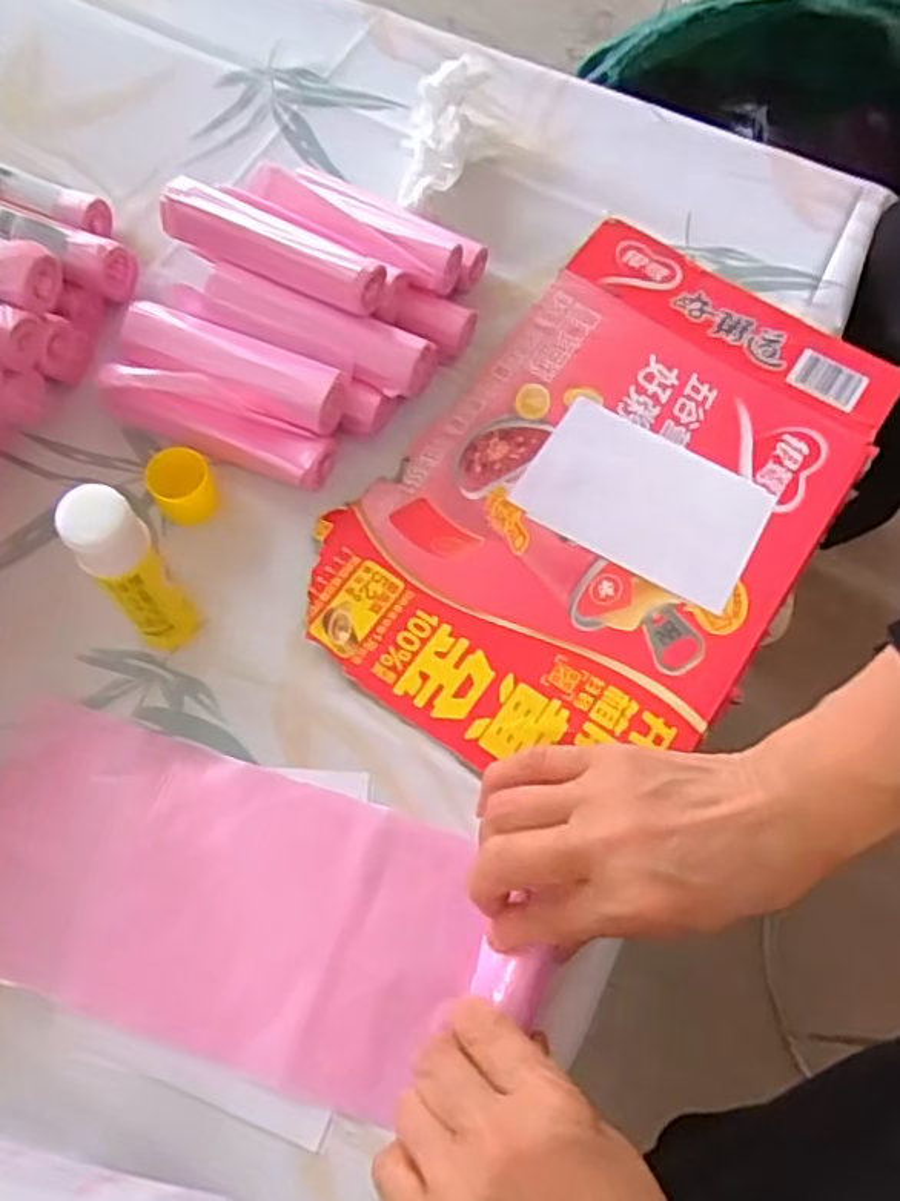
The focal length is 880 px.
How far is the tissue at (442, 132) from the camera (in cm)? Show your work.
Endpoints: (445, 60), (421, 208)
Real size: about 9.0 cm
Size in pixels = sqrt((445 - 421)^2 + (208 - 60)^2) = 150 px
Depth = focal length * real size / size in pixels = 880 * 9.0 / 150 = 52.8 cm
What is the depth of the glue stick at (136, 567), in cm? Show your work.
Endpoints: (68, 491), (189, 643)
Real size: about 8.3 cm
Size in pixels = sqrt((189 - 68)^2 + (643 - 491)^2) = 194 px
Depth = focal length * real size / size in pixels = 880 * 8.3 / 194 = 37.6 cm
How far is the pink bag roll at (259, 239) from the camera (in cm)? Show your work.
Endpoints: (160, 200), (379, 300)
Real size: about 12.3 cm
Size in pixels = sqrt((379 - 160)^2 + (300 - 200)^2) = 241 px
Depth = focal length * real size / size in pixels = 880 * 12.3 / 241 = 44.9 cm
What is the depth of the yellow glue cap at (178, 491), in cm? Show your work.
Endpoints: (181, 446), (181, 526)
Real size: about 4.0 cm
Size in pixels = 526 - 446 = 80 px
Depth = focal length * real size / size in pixels = 880 * 4.0 / 80 = 44.0 cm
